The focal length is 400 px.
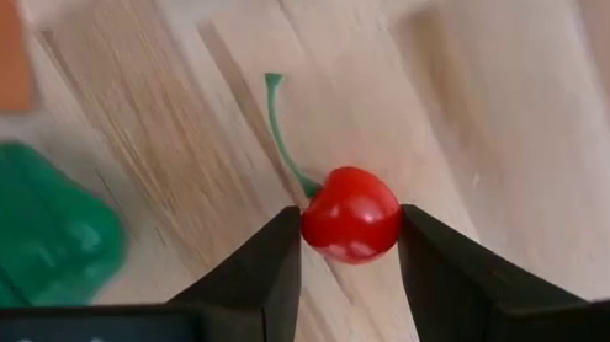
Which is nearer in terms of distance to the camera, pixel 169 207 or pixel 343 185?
pixel 343 185

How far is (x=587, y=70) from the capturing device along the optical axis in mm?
102

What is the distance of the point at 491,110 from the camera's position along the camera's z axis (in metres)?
0.108

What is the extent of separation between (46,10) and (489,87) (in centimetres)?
12.6

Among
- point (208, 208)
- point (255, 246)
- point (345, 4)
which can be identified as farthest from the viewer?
point (208, 208)

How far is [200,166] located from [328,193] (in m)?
0.043

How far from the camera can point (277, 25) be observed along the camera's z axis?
106mm

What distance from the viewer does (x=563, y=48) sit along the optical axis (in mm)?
101

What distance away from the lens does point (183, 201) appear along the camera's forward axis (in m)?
0.129

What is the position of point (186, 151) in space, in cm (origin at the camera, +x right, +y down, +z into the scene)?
(-3.6, -0.6, 12.2)

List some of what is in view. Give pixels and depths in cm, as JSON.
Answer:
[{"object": "green stem", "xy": [281, 135], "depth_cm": 11.7}, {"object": "small red cherry", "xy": [349, 214], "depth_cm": 10.2}, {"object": "green pepper", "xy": [1, 228], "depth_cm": 9.7}]

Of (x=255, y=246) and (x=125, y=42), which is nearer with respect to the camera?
(x=255, y=246)

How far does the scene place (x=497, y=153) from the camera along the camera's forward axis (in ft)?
0.369

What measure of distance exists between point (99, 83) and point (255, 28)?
1.96 inches

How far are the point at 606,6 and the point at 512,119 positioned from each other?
0.036 m

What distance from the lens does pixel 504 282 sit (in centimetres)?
6.3

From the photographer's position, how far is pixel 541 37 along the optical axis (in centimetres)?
10.0

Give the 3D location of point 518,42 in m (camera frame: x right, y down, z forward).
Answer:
(0.056, -0.034, 0.101)
